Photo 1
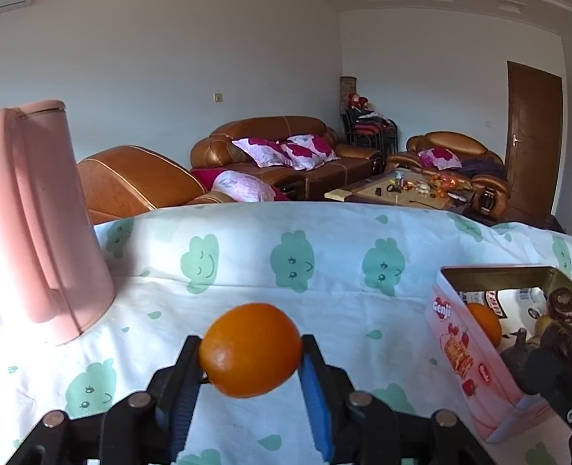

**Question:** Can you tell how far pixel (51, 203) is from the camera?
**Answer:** 18.7 centimetres

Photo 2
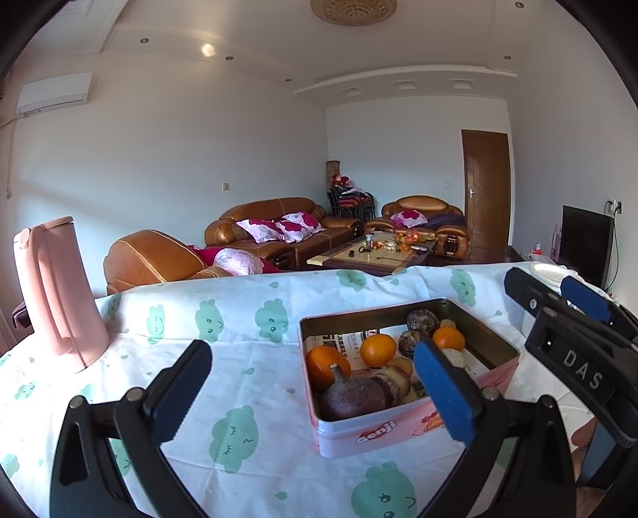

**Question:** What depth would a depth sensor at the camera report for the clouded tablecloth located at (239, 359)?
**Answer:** 27.3 centimetres

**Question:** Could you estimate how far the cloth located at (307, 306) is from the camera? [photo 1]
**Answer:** 26.1 centimetres

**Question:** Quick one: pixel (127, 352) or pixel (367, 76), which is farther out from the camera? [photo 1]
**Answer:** pixel (367, 76)

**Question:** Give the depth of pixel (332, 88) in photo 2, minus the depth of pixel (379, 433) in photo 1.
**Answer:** 326.9 centimetres

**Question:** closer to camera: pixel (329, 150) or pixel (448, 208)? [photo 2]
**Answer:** pixel (448, 208)

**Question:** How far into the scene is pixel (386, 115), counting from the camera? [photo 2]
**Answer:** 372.5 centimetres

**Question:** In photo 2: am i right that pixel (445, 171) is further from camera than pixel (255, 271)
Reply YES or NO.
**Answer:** YES

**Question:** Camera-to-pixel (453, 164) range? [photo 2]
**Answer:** 345.4 centimetres

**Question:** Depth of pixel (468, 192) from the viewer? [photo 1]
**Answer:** 199.9 centimetres

